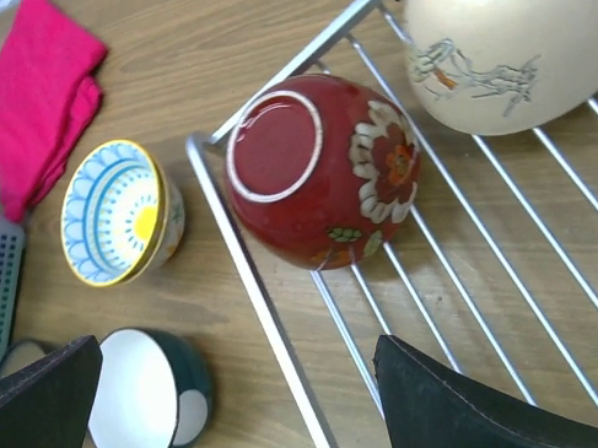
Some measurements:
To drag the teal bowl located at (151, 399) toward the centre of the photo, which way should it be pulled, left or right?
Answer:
right
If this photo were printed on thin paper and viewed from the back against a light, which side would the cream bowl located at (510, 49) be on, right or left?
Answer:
left
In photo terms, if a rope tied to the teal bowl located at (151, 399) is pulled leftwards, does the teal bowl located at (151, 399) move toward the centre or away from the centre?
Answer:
away from the centre
